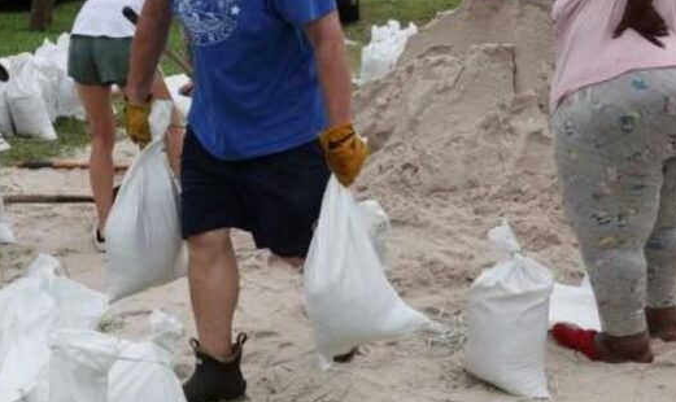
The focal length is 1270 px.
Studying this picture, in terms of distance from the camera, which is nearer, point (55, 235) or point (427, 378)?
point (427, 378)

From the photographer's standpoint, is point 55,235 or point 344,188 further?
point 55,235

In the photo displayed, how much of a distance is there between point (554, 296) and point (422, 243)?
850 millimetres

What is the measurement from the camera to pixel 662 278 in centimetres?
415

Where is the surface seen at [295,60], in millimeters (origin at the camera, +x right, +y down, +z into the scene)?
(-118, -387, 3481)

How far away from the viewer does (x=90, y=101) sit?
5320mm

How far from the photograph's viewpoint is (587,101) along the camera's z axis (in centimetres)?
366

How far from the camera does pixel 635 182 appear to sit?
370 centimetres

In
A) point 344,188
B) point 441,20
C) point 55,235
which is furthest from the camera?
point 441,20

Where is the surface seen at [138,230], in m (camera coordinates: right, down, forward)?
(-0.59, 0.09, 3.73)

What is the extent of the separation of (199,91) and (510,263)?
1.07 m

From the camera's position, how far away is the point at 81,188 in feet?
22.0

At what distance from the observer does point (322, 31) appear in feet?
11.0

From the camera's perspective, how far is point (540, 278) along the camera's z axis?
3828 mm

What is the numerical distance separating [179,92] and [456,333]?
308 cm

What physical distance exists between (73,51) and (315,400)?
7.08ft

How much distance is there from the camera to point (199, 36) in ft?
11.3

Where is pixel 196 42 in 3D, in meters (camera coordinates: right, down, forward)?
(-0.39, -0.44, 3.48)

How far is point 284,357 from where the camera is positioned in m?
4.13

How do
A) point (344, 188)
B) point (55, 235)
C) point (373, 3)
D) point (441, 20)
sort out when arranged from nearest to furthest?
1. point (344, 188)
2. point (55, 235)
3. point (441, 20)
4. point (373, 3)

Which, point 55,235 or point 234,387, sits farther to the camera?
point 55,235

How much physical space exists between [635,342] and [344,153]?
124cm

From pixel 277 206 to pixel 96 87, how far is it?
198cm
